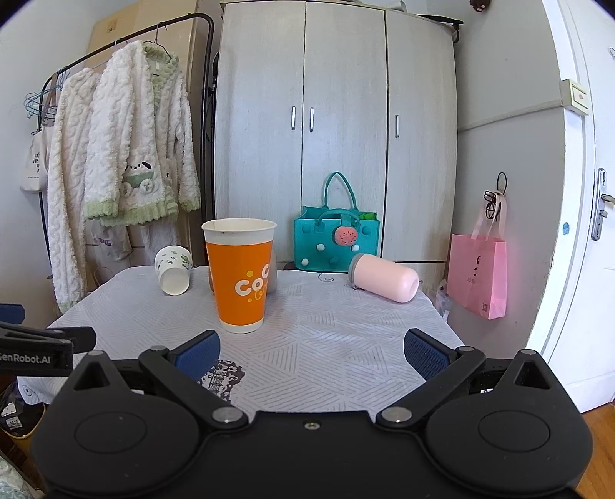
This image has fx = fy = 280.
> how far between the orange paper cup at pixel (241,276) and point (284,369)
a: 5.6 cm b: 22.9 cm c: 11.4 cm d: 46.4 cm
c
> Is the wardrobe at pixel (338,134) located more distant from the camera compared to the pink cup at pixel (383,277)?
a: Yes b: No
a
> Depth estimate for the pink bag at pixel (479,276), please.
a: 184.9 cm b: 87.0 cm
b
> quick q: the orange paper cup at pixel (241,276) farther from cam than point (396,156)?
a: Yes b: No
b
